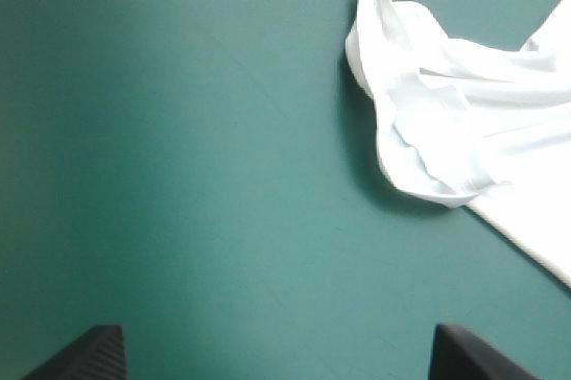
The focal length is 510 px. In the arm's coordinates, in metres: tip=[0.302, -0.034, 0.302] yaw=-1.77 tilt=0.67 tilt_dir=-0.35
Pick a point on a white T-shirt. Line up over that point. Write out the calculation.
White T-shirt: pixel (504, 133)
Spot straight below the gripper: (241, 376)
Error right in the image ≈ 0.206 m
Error up in the image ≈ 0.179 m
Image right, in the arm's axes = (cos(yaw), sin(yaw)) = (cos(-1.77), sin(-1.77)) = (-0.198, -0.980)
Image up, in the arm's axes = (-sin(yaw), cos(yaw)) = (0.980, -0.198)
Move = error right × image right + error up × image up = 0.206 × (-0.198, -0.980) + 0.179 × (0.980, -0.198) = (0.135, -0.237) m
New position = tip + move = (0.302, -0.034) + (0.135, -0.237) = (0.437, -0.271) m
Length of the move = √(0.135² + (-0.237)²) = 0.273 m
Already lined up (within 0.02 m)? 0.273 ≥ 0.02, so no
